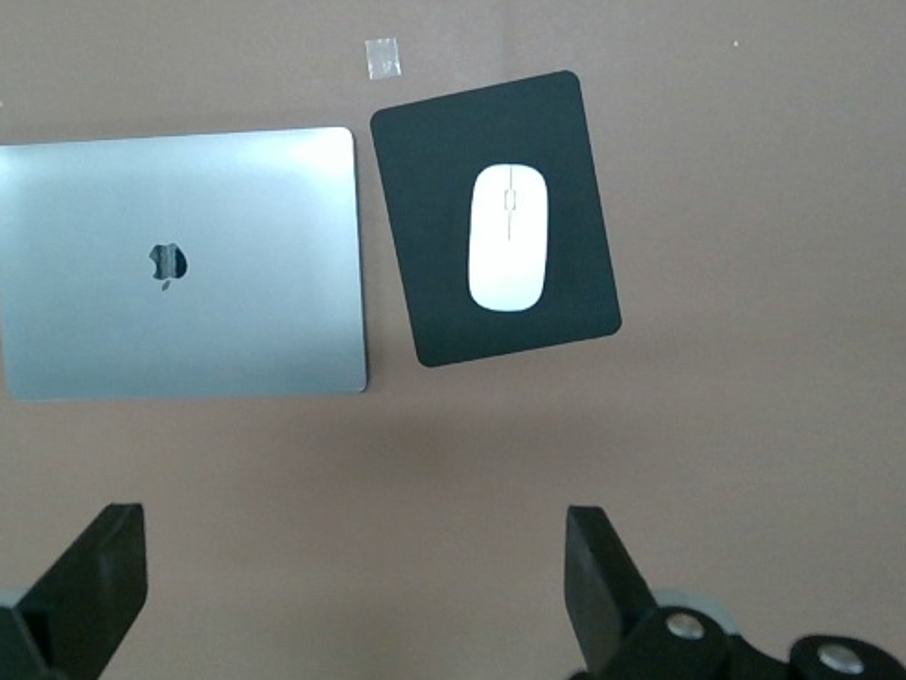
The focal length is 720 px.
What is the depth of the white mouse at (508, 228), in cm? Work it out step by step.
True size ≈ 11.3 cm
Edges: (504, 311), (512, 165)
Apparent size = √((512 − 504)² + (311 − 165)²) = 146 px
Distance from the camera = focal length × true size ÷ apparent size = 720 × 11.3 ÷ 146 = 55.7 cm
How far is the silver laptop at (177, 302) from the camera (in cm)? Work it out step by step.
True size ≈ 20.9 cm
Edges: (168, 136), (182, 394)
Apparent size = √((182 − 168)² + (394 − 136)²) = 258 px
Distance from the camera = focal length × true size ÷ apparent size = 720 × 20.9 ÷ 258 = 58.3 cm
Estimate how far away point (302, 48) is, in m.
0.555
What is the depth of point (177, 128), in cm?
56.9
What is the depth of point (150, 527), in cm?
60.9
